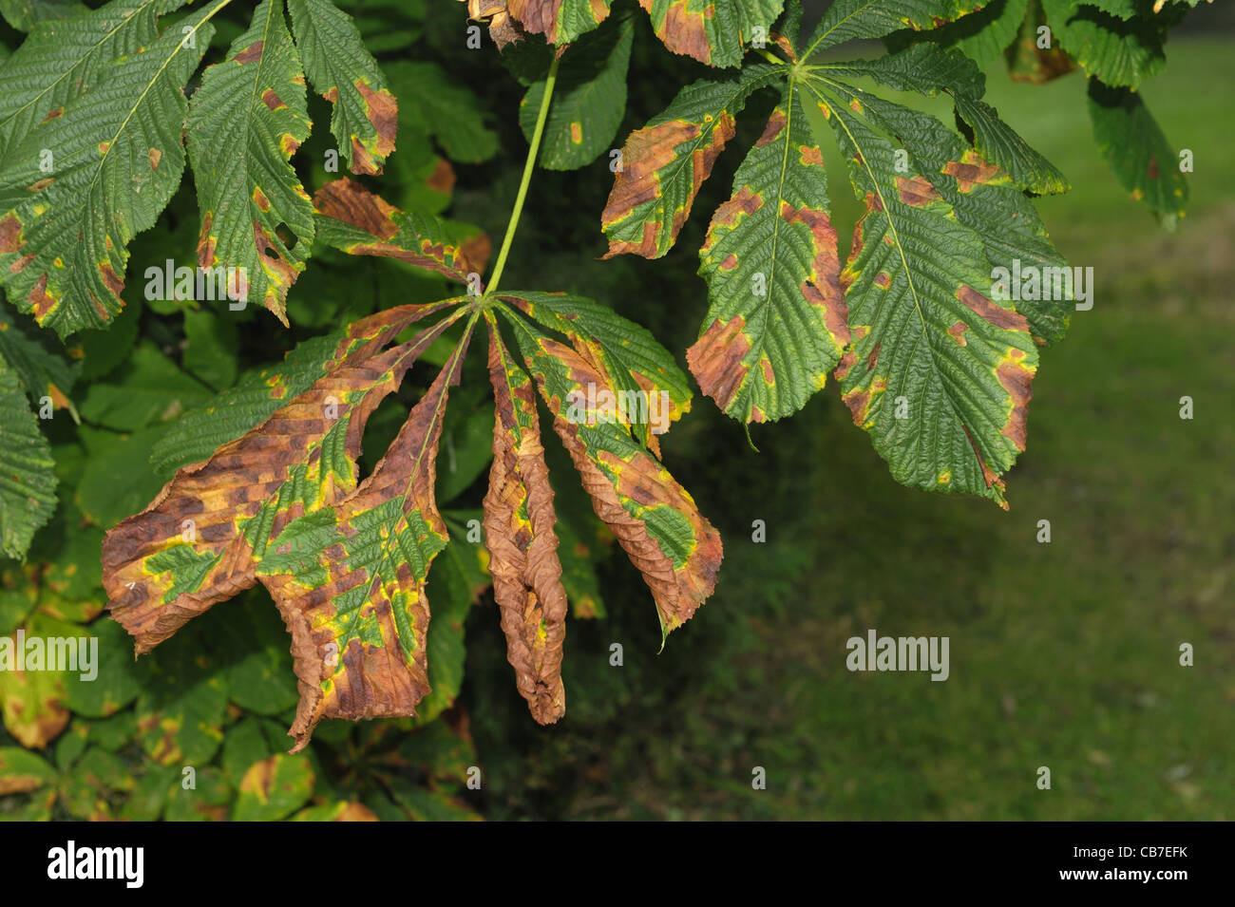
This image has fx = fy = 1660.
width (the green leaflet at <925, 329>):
7.4 centimetres
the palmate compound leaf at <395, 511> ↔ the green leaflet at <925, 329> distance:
23.0 centimetres
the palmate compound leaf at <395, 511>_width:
25.0 centimetres
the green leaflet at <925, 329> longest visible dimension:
18.0 centimetres
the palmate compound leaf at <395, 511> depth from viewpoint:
68.4 centimetres
